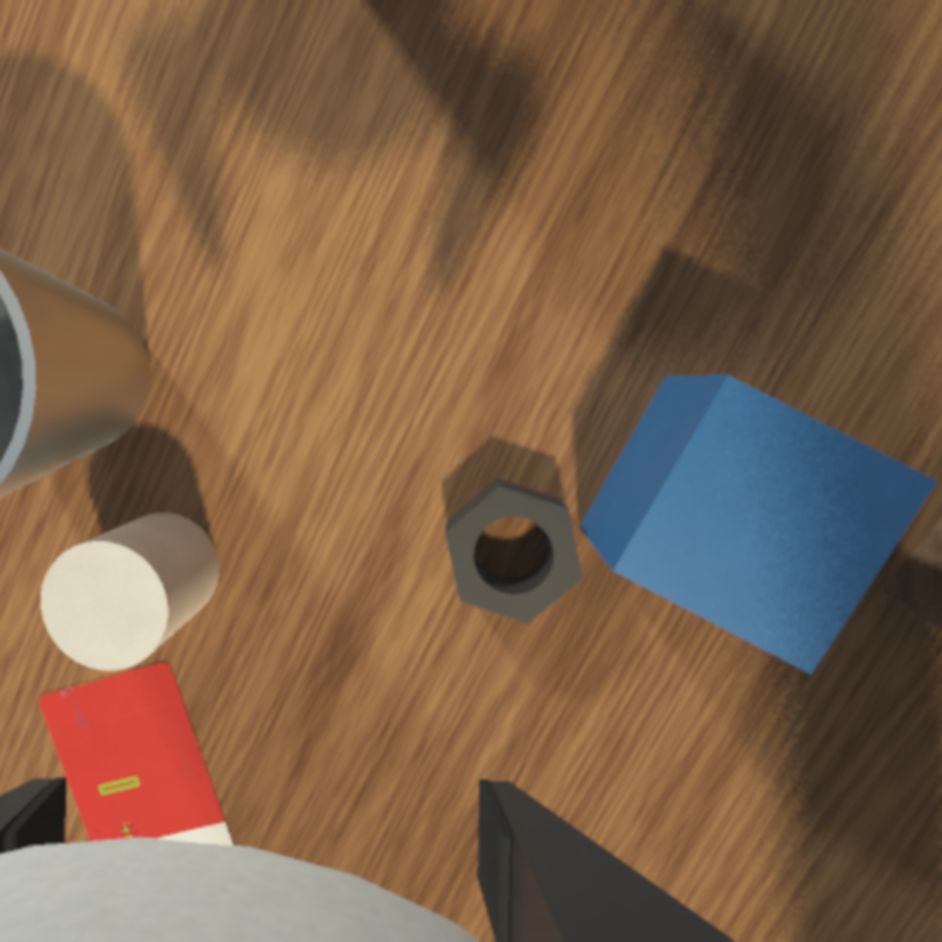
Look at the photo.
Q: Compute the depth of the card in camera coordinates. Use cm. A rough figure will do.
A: Somewhere near 27 centimetres.
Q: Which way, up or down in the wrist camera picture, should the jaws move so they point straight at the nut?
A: That's a move up.
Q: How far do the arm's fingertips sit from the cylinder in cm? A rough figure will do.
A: Distance is 12 centimetres.
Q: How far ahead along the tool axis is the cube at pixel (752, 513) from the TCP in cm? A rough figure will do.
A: 7 centimetres along the approach axis.
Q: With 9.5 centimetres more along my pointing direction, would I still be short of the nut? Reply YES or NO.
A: YES
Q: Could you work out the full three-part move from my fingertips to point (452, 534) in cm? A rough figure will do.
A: You'd move 4 centimetres to the right, 3 centimetres up and 12 centimetres forward.
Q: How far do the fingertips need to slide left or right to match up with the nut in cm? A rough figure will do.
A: 7 centimetres to the right, roughly.
